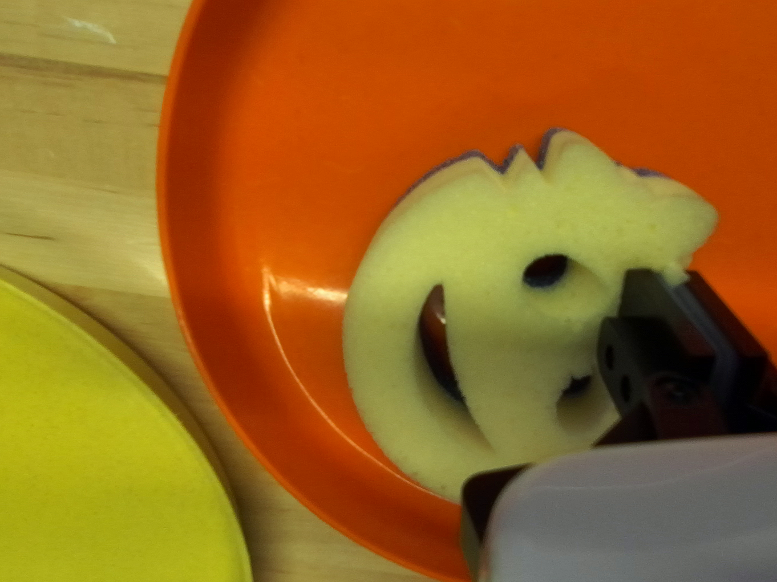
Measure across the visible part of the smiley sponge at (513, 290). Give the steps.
True size ≈ 10.7 cm
Opposite edges: (417, 482), (589, 141)
Size in the image = √((589 - 417)² + (482 - 141)²) = 382 px
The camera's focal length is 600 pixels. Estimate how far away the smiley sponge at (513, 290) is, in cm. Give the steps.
Distance from the camera = focal length × true size / size in the image = 600 × 10.7 / 382 = 16.8 cm
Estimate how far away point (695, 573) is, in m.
0.063
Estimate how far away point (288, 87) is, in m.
0.174
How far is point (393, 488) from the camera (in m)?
0.219
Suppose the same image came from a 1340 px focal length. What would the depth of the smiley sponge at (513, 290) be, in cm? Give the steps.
Distance from the camera = focal length × true size / size in the image = 1340 × 10.7 / 382 = 37.5 cm
